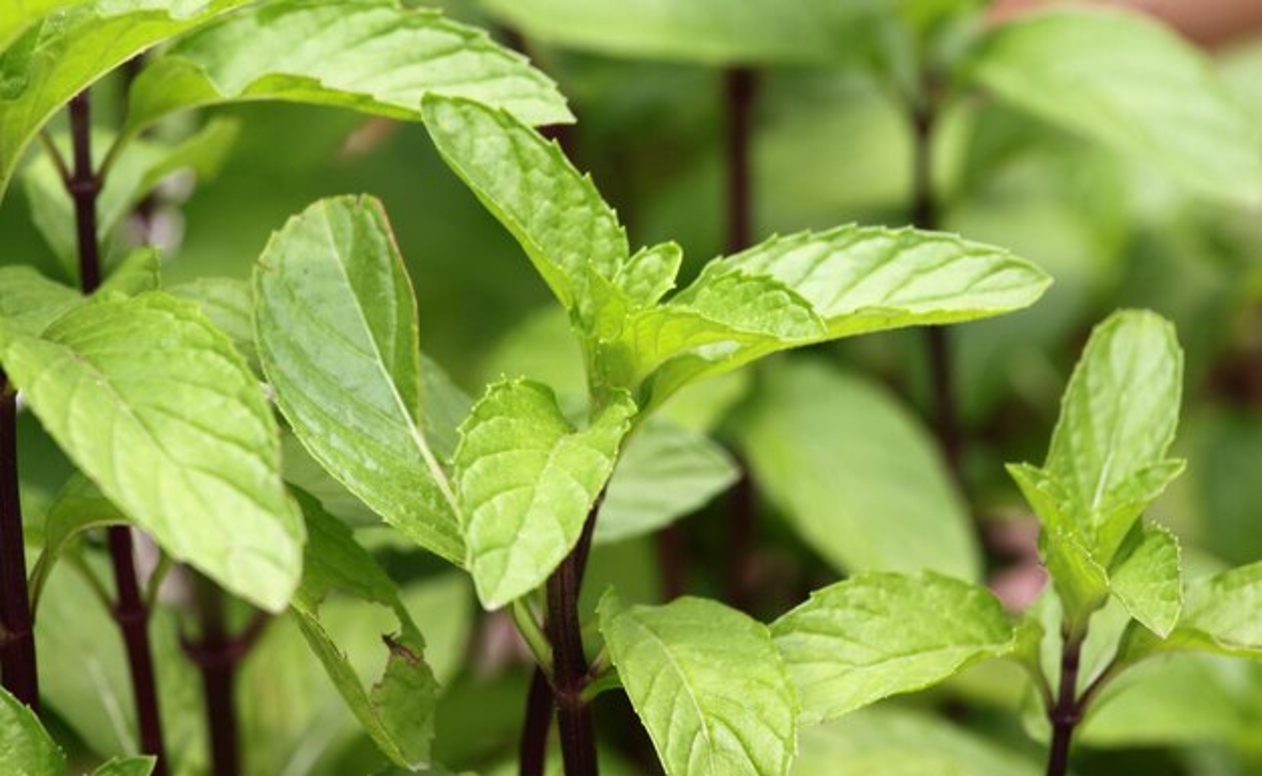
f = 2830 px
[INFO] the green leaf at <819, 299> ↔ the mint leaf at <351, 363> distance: 0.055 m
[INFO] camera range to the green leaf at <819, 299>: 0.317 m
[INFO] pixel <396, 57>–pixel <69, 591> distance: 0.109 m
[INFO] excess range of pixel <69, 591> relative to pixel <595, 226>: 0.081 m
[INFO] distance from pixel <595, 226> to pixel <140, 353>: 0.058 m
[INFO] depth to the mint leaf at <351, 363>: 0.328 m
